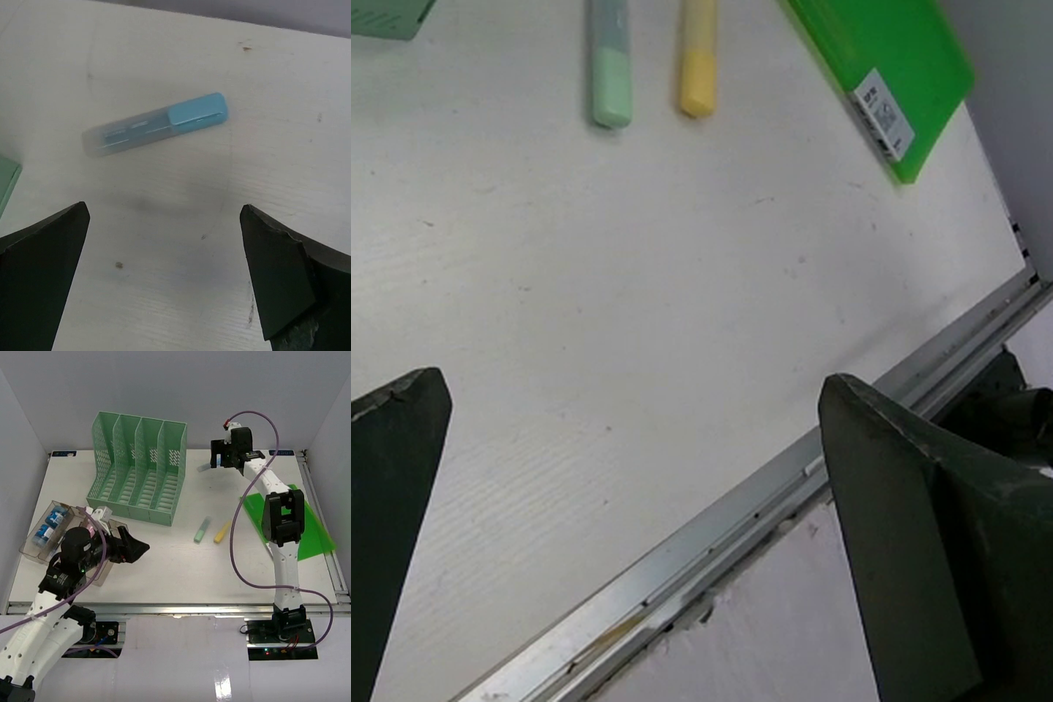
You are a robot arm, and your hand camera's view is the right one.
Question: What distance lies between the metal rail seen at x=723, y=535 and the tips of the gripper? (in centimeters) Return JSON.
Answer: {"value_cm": 28.4}

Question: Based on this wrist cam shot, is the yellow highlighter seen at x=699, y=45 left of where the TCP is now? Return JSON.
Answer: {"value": false}

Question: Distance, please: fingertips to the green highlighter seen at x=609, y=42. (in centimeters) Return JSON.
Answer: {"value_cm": 30.8}

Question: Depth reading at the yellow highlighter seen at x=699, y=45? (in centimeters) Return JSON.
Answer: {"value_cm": 45.0}

